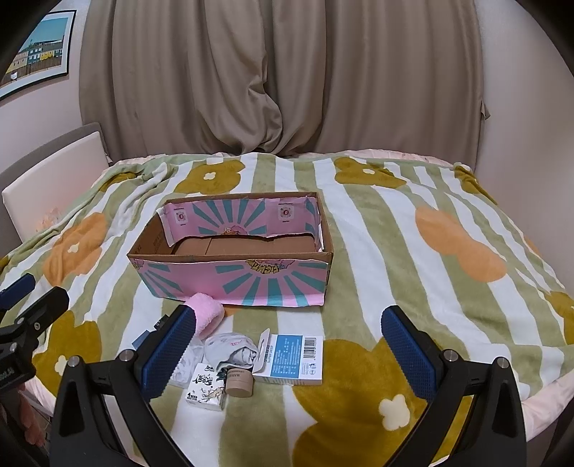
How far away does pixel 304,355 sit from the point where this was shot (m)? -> About 0.253 m.
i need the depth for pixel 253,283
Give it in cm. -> About 30.5 cm.
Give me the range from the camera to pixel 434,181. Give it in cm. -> About 69.9 cm.
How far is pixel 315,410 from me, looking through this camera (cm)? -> About 19.6 cm.
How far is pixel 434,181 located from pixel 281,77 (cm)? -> About 75.4 cm.
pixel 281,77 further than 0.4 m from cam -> Yep.
